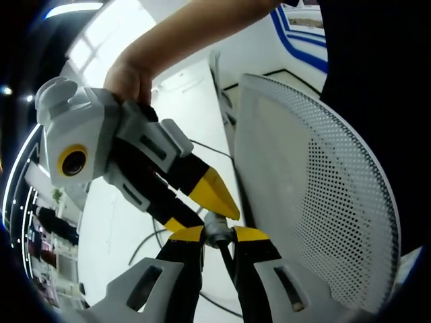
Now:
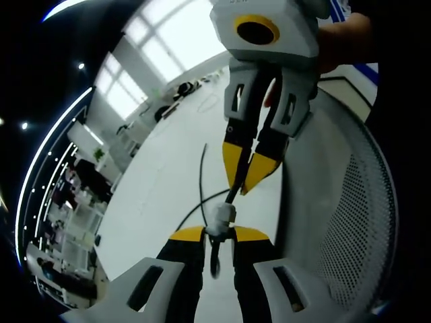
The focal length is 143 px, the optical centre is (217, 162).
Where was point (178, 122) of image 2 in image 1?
hidden
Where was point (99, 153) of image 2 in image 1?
[57, 194]
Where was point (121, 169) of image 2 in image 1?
[80, 207]
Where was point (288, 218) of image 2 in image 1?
[254, 219]
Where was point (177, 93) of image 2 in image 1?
hidden
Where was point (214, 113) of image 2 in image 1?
hidden
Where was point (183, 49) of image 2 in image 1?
hidden
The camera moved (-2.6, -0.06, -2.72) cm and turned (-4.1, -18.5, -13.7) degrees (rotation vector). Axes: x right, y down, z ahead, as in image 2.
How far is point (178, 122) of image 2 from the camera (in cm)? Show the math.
In image 1: hidden, so can't triangulate
Depth by eye ~ 100.2 cm
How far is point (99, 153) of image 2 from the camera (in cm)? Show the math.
In image 1: (57, 194)
Lens distortion: too large to triangulate
Depth by eye ~ 250.6 cm
